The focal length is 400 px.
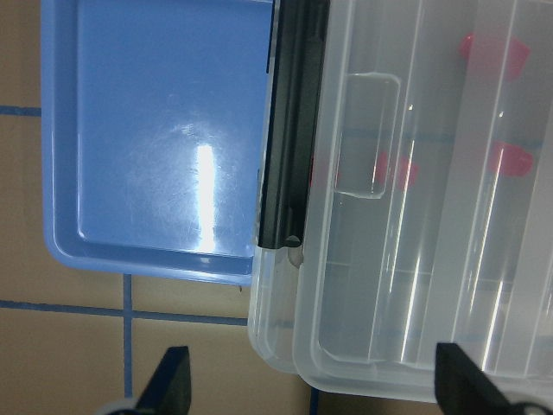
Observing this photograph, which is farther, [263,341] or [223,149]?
[223,149]

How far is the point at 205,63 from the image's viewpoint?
16.89 inches

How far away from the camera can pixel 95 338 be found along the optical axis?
0.500 metres

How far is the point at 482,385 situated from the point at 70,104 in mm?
456

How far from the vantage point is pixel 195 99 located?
0.437 m

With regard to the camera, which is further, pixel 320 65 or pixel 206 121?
pixel 206 121

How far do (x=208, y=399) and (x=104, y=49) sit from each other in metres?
0.435

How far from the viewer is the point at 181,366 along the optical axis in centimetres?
13.2

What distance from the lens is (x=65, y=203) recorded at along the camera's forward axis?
44.8 cm

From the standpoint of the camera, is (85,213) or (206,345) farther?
(206,345)

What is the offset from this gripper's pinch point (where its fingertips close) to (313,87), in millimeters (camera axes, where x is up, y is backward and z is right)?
(139, -111, 11)

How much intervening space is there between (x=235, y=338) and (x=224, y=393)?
8.0 cm

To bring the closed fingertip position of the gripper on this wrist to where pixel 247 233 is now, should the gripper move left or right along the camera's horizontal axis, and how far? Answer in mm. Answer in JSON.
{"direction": "left", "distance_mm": 49}

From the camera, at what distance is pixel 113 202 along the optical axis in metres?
0.462

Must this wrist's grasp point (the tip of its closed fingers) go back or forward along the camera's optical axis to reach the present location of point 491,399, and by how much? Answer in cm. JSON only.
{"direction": "back", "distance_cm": 5.1}

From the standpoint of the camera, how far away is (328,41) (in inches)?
10.37

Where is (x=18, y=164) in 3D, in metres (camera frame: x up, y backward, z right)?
(0.051, -0.457, -0.297)

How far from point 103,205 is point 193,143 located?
0.129 m

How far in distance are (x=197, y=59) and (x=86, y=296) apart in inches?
12.21

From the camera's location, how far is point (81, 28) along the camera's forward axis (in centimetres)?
42.4

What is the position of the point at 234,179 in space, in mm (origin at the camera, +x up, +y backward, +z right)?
(34, -454, -50)

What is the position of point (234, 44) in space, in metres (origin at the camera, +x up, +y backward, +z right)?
(0.174, -0.424, -0.047)

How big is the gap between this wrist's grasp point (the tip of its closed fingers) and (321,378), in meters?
0.168

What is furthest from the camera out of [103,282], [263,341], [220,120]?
[103,282]

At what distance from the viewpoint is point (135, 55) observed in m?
0.429

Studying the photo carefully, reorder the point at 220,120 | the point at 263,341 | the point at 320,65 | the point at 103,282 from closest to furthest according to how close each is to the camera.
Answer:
the point at 320,65 < the point at 263,341 < the point at 220,120 < the point at 103,282

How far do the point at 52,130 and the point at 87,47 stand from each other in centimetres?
9.7
